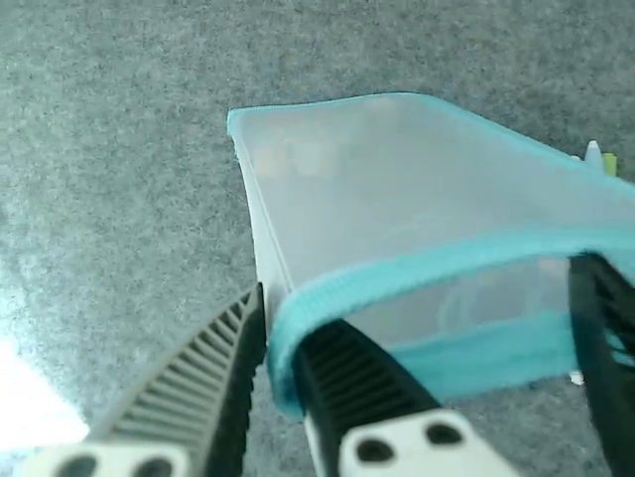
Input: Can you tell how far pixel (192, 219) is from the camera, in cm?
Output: 26.9
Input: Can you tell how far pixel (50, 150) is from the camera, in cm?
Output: 27.1
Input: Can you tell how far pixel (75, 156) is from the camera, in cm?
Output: 27.1
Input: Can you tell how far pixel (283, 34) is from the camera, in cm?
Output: 28.0
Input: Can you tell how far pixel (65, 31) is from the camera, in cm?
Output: 27.9
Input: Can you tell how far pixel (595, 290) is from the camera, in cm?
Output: 10.6
